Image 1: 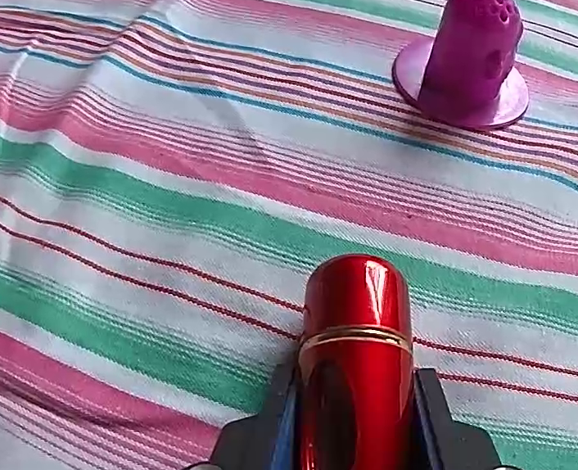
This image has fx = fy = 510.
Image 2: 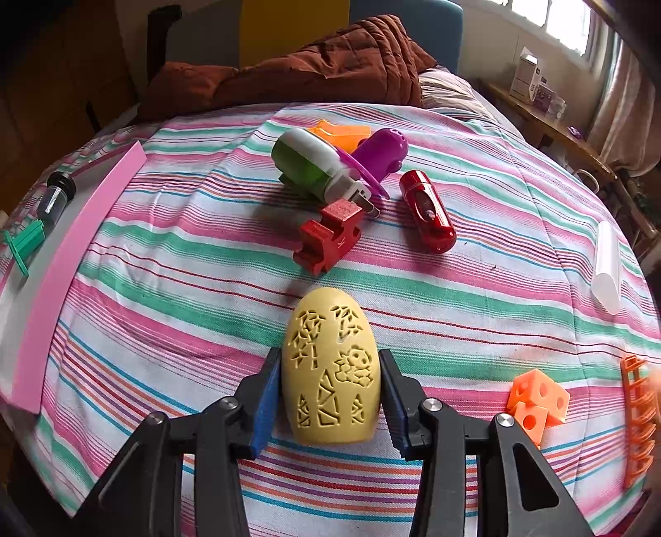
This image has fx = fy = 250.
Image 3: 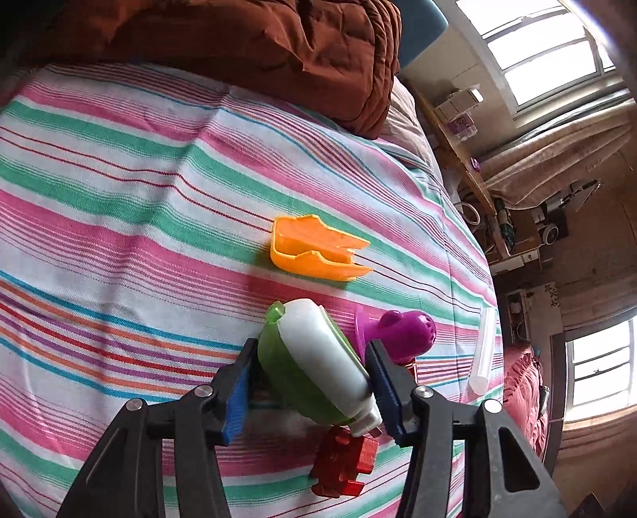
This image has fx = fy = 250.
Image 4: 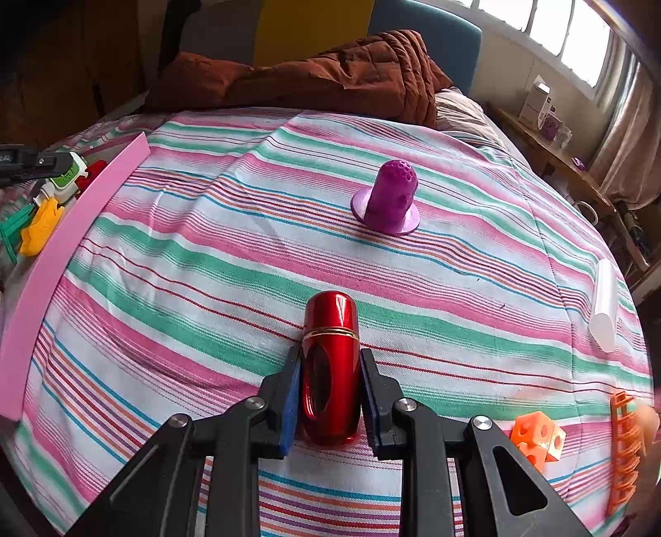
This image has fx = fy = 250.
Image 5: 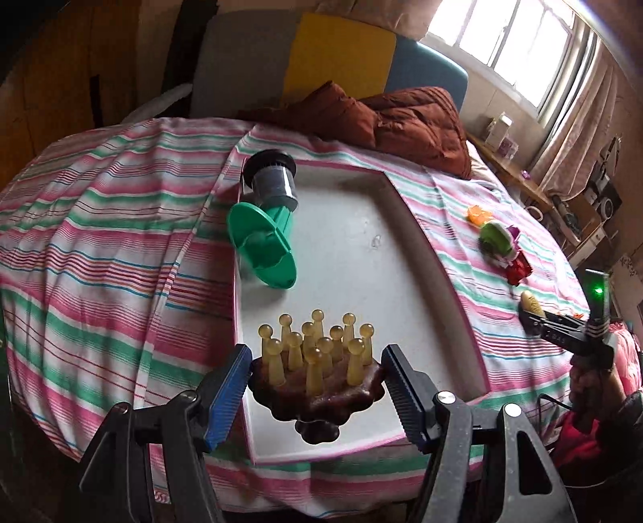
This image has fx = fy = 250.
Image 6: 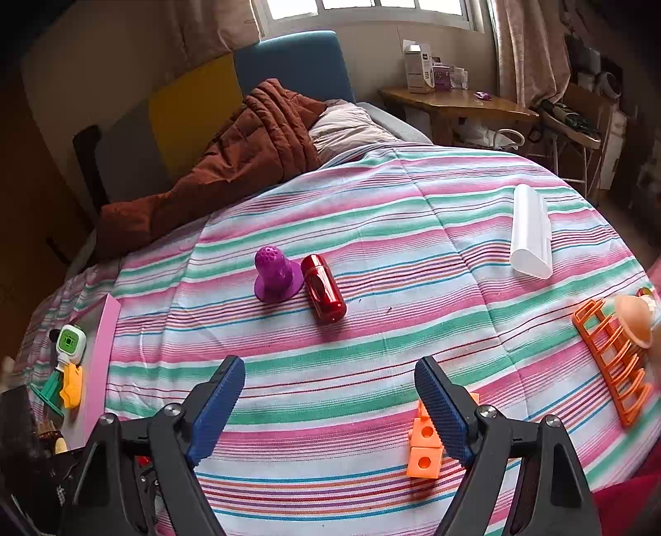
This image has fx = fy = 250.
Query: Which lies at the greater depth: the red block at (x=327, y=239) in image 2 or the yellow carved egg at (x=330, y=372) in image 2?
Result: red block
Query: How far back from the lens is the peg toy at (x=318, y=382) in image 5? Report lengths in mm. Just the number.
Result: 88
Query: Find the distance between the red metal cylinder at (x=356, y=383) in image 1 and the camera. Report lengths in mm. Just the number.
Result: 101
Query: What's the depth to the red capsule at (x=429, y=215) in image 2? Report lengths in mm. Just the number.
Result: 154
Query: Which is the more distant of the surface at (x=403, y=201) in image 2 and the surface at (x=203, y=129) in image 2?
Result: surface at (x=203, y=129) in image 2
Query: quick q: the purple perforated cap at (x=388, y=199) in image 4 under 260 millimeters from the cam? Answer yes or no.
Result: Yes
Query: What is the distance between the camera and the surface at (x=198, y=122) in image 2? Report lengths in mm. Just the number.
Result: 277
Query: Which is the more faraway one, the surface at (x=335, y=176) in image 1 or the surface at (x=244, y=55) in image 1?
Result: surface at (x=244, y=55) in image 1
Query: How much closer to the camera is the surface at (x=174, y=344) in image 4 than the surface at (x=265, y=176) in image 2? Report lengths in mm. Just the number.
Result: 87
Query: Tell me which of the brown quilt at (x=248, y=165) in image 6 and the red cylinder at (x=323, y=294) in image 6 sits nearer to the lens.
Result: red cylinder
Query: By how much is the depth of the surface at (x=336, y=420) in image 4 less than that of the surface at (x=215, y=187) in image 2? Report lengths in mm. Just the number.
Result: 98
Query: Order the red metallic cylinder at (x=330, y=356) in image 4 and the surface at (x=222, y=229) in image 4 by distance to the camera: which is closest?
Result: red metallic cylinder at (x=330, y=356) in image 4
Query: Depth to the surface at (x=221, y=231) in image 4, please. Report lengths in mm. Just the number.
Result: 161
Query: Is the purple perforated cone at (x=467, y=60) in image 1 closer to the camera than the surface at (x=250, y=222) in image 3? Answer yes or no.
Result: No
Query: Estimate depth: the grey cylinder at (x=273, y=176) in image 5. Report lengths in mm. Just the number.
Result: 221
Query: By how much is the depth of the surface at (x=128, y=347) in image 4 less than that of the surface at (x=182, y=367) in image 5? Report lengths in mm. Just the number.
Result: 43
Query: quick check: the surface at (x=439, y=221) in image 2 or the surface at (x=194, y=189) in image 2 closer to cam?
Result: surface at (x=439, y=221) in image 2
